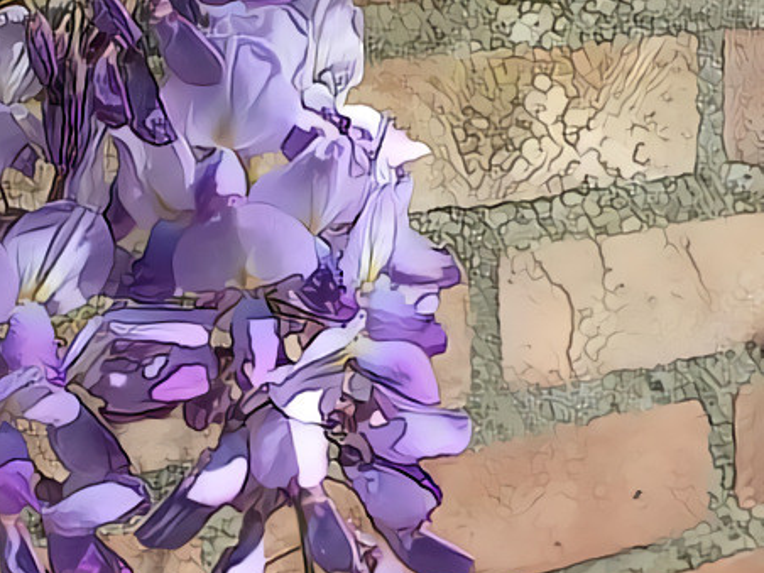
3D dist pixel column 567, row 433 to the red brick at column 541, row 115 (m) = 0.154
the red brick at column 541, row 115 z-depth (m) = 0.907
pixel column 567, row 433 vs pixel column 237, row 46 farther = pixel column 567, row 433
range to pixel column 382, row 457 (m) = 0.702
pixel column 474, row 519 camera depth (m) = 0.931
